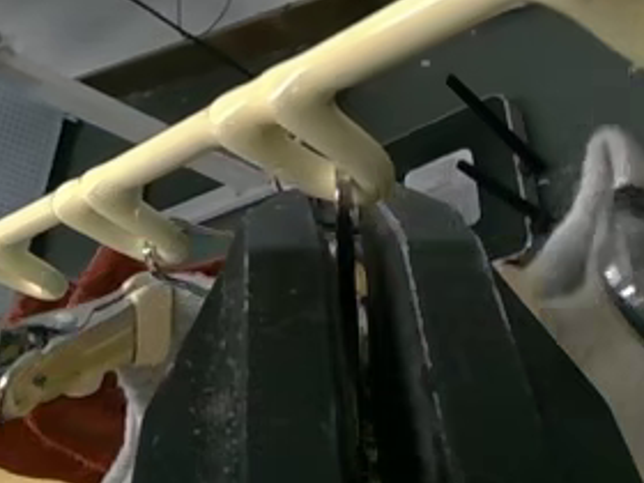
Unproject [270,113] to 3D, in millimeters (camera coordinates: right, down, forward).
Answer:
(-6, -15, 104)

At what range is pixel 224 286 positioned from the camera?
81mm

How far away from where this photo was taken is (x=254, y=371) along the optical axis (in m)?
0.068

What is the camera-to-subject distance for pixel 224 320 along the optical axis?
7.5 centimetres

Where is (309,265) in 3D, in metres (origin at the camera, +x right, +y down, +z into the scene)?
(-0.001, 0.002, 0.080)

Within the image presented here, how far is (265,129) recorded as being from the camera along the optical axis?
0.107 metres

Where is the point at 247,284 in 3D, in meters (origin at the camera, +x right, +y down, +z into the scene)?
(-0.006, 0.003, 0.077)

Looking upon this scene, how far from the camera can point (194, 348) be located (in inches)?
2.97

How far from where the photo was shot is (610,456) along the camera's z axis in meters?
0.069

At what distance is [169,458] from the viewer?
6.7cm

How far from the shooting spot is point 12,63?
1.084 metres

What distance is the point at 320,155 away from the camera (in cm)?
10.5
